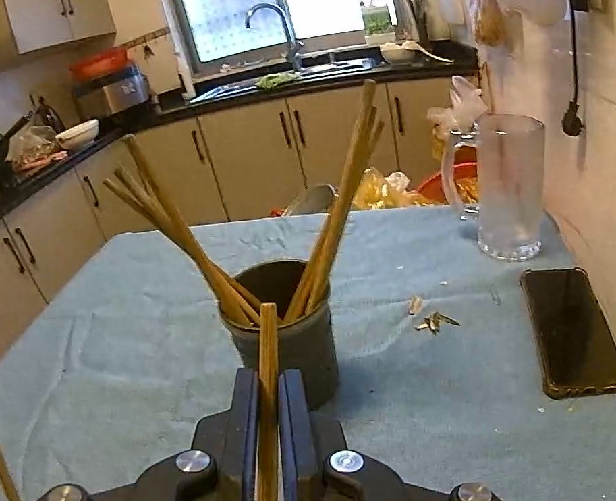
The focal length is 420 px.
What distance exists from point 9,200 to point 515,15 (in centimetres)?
145.5

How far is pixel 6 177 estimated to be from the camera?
1213mm

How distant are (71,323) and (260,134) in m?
1.186

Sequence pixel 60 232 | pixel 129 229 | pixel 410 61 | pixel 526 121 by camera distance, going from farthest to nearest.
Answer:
pixel 129 229 > pixel 410 61 > pixel 60 232 > pixel 526 121

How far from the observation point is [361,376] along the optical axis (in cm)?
33.6

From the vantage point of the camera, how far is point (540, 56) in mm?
666

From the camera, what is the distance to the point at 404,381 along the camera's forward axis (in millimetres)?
324

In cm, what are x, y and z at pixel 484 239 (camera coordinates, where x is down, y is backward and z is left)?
(-1.5, -45.3, -20.6)

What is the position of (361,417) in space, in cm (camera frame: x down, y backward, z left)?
(12.7, -30.0, -4.3)

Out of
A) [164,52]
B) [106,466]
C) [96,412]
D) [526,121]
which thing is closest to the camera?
[106,466]

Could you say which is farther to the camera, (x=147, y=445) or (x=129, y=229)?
(x=129, y=229)

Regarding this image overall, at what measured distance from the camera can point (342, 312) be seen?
41.1 centimetres

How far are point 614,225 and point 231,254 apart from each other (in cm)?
55.4

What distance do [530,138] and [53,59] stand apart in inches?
88.18

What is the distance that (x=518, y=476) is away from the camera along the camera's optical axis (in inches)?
8.91

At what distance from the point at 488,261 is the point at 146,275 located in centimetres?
44.2

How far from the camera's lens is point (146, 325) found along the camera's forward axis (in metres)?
0.444

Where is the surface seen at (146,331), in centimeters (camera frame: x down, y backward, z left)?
(9.0, -43.6, 18.1)

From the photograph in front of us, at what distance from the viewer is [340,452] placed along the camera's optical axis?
79mm

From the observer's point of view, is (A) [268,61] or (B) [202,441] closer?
(B) [202,441]

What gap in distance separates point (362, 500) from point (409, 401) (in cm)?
25.9

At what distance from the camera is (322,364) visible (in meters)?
0.300
